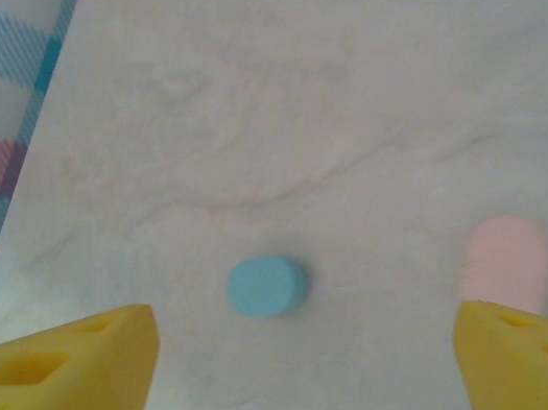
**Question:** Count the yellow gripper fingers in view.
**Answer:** There are two yellow gripper fingers in view.

**Question:** What's the item @ (266, 285)'s width? Answer in cm. Number only.
**Answer:** 3.9

**Question:** Please tell me how long the item @ (266, 285) is. Answer in cm. Number only.
**Answer:** 6.1

**Question:** which is nearer, the item @ (266, 285) or the item @ (508, 263)
**Answer:** item @ (508, 263)

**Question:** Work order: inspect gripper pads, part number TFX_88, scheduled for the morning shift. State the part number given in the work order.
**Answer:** TFX_88

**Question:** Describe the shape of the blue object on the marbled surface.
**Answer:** It is a short, rounded oval shape.

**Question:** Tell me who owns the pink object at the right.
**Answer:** The photo can't show who owns the pink object.

